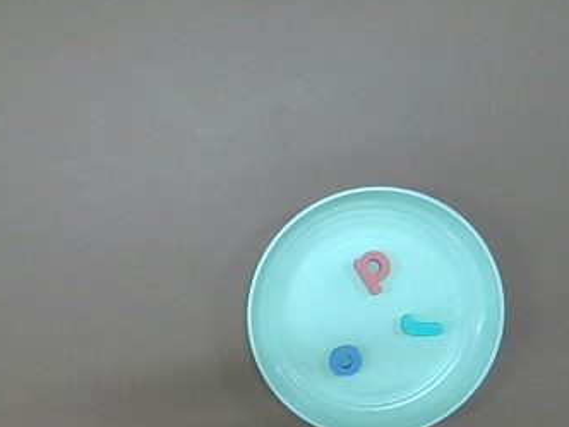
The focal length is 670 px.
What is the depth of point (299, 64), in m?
0.514
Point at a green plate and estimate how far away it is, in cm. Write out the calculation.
Location: (377, 299)
Edges: (285, 403), (467, 221)
Apparent span = sqrt((467 - 285)**2 + (403 - 221)**2) = 257 px
True span ~ 19.6 cm
Depth = focal length * true span / apparent span = 670 * 19.6 / 257 = 51.1 cm
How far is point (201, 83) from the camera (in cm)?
51.9
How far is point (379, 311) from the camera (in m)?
0.533
